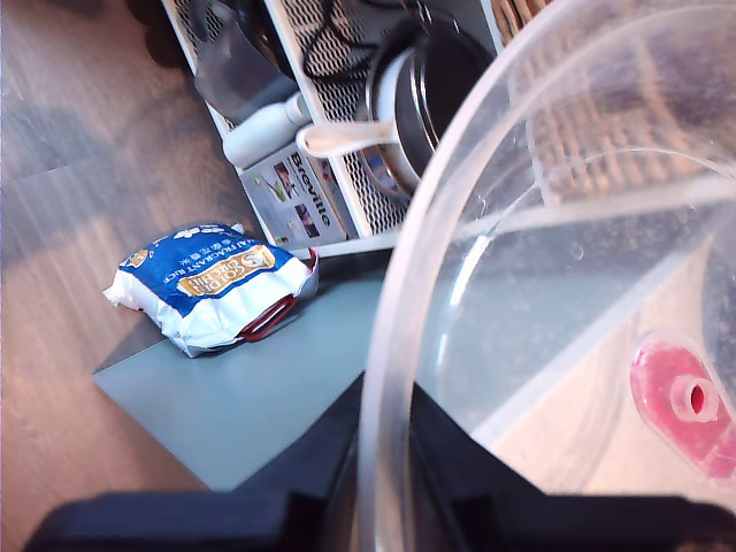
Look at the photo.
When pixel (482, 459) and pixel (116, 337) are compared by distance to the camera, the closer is pixel (482, 459).
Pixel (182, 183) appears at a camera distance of 109.2 cm.
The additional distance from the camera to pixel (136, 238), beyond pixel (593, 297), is 86.3 cm.
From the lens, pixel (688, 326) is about 19.1 cm away.
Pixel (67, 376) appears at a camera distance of 96.3 cm.
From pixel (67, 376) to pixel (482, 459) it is 106.2 cm.
